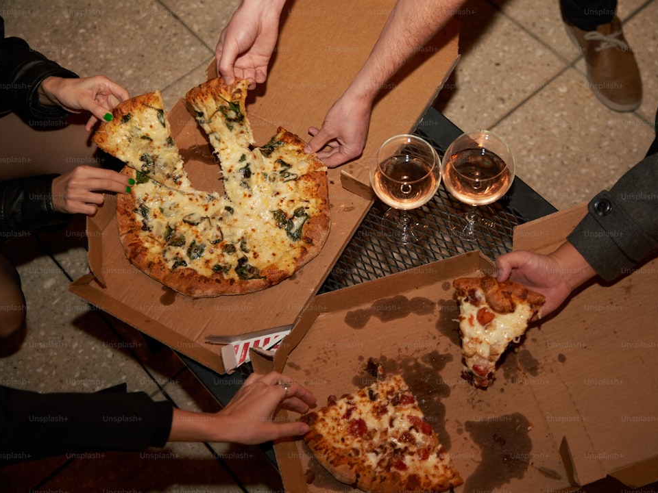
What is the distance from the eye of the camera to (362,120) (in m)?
2.32

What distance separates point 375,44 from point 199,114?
0.79 meters

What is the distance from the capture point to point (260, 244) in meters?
2.41

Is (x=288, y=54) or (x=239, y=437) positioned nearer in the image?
(x=239, y=437)

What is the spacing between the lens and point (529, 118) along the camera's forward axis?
364 centimetres

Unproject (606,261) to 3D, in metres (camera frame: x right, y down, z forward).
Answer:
(0.97, 0.05, 1.99)

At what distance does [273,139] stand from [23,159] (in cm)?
123

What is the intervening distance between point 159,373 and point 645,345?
242 centimetres

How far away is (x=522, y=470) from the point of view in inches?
79.6

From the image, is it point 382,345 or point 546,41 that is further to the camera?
point 546,41

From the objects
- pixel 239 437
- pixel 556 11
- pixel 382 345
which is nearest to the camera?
pixel 239 437

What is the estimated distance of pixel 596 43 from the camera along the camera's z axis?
367 centimetres

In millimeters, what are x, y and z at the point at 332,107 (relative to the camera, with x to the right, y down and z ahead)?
(16, -569, 2362)

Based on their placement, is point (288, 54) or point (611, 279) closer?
point (611, 279)

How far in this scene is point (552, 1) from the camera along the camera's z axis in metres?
3.91

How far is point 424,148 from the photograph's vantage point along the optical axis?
2.17 meters

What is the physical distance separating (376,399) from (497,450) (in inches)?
18.4

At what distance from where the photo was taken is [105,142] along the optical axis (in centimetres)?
243

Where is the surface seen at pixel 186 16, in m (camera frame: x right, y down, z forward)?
(-0.99, -1.59, 4.03)

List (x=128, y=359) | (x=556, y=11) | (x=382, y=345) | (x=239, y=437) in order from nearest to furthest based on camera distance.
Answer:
(x=239, y=437) < (x=382, y=345) < (x=128, y=359) < (x=556, y=11)

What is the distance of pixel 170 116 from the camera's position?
257cm

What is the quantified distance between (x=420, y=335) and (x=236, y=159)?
105cm

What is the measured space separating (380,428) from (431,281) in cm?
60
